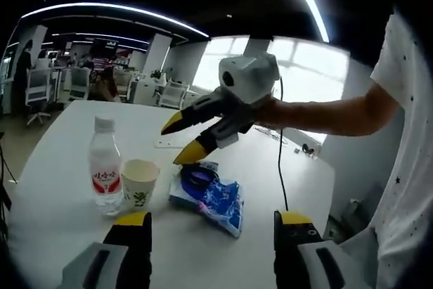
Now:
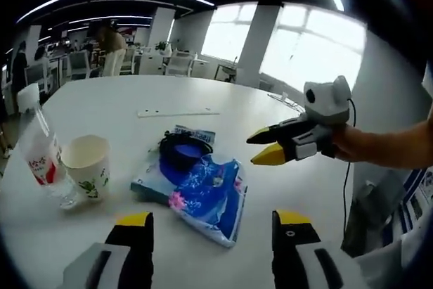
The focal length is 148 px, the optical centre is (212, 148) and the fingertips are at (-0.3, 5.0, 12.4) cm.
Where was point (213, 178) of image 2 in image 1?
[222, 194]
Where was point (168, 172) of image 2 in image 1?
[190, 190]
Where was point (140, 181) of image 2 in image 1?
[175, 194]
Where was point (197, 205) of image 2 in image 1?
[216, 209]
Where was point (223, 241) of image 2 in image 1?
[233, 230]
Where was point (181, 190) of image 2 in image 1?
[204, 200]
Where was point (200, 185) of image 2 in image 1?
[215, 197]
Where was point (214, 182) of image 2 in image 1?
[224, 196]
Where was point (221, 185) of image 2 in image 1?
[228, 198]
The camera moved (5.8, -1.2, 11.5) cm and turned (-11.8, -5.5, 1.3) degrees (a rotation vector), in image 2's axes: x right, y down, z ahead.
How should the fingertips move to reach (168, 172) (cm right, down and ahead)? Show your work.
In image 1: (190, 190)
Lens distortion: small
With the camera's turn undone = (190, 190) rotated by (11.8, 5.5, -1.3) degrees = (206, 159)
Shift in x = 206 - 168 = 38 px
Pixels from centre = 206 - 212 = -6 px
Depth = (focal length * move right - pixels from centre * move ahead) / shift = (148 * 5.8 - (-6) * 11.5) / 38 = (858.4 - (-69)) / 38 = 927.4 / 38 = 24.4 cm
Right of the camera ≈ -7.7 cm
Down from the camera ≈ 4.2 cm
From the fingertips = (right, down, depth) - fingertips = (-7.7, 4.2, 24.4) - (-0.3, 5.0, 12.4) = (-7.4, -0.8, 12.0) cm
Is that point where the fingertips would close? no
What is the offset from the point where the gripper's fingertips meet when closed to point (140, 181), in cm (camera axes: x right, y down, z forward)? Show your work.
In image 1: (175, 194)
Lens distortion: too large to triangulate
Depth ≈ 20.1 cm
Right of the camera ≈ -10.9 cm
Down from the camera ≈ 5.0 cm
From the fingertips = (right, down, depth) - fingertips = (-10.9, 5.0, 20.1) - (-0.3, 5.0, 12.4) = (-10.6, 0.0, 7.7) cm
Is that point where the fingertips would close? no
